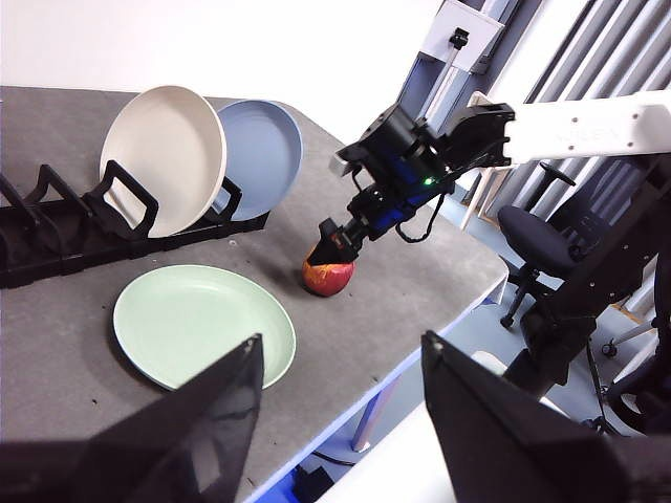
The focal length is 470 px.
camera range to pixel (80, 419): 417 mm
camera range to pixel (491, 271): 1029 mm
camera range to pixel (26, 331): 462 mm
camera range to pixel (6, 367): 425 mm
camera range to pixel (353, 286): 762 mm
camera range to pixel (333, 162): 595 mm
